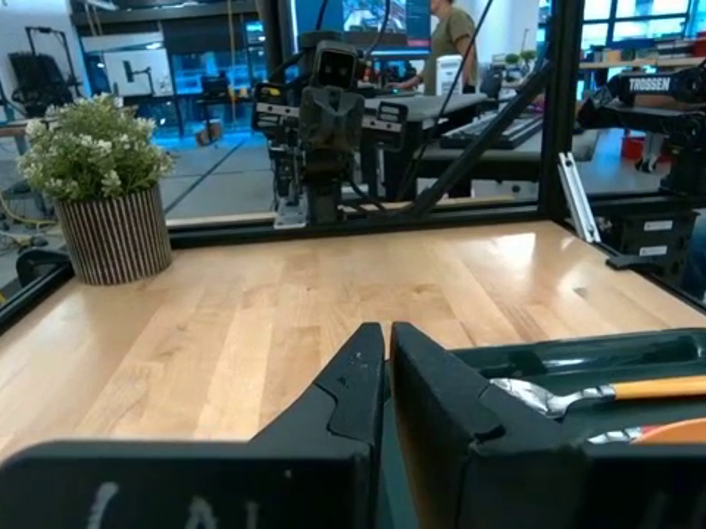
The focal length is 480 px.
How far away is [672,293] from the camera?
1.672 ft

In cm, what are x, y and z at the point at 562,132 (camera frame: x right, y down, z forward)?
(31.2, -19.6, 71.6)

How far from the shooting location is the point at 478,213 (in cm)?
76.5

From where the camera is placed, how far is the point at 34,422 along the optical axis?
1.199 feet

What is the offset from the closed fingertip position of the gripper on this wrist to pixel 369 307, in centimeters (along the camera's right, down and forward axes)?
(1.1, 2.7, 40.9)

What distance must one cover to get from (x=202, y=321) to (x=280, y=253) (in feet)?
0.687

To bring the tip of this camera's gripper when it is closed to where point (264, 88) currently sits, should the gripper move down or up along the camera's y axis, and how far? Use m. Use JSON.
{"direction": "up", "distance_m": 0.224}

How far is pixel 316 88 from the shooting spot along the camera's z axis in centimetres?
55.0

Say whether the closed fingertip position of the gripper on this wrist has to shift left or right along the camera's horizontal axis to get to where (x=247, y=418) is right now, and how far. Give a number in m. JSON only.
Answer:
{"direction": "left", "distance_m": 0.087}

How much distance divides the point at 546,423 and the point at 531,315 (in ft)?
1.464

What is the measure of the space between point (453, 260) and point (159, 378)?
0.385 metres

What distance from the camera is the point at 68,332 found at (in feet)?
1.646

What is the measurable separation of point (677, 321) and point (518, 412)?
1.589 feet

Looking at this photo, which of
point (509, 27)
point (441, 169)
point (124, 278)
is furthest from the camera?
point (509, 27)

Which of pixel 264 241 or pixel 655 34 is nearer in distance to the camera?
pixel 264 241

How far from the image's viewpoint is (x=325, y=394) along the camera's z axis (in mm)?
71

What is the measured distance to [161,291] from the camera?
1.934ft

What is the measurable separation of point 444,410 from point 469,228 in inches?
27.77

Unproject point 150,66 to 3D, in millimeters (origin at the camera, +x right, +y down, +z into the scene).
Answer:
(-1985, -1939, 4609)

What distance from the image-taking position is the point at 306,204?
0.770 metres

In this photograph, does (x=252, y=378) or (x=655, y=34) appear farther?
(x=655, y=34)

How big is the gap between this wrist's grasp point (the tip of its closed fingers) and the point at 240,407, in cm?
29.3

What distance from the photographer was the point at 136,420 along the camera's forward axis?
0.362 meters

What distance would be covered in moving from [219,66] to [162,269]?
4615 millimetres

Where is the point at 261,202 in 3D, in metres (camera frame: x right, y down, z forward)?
(-0.803, -0.544, 4.141)

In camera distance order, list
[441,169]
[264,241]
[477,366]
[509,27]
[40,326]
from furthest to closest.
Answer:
[509,27] > [441,169] > [264,241] > [40,326] > [477,366]

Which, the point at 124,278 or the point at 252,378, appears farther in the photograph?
the point at 124,278
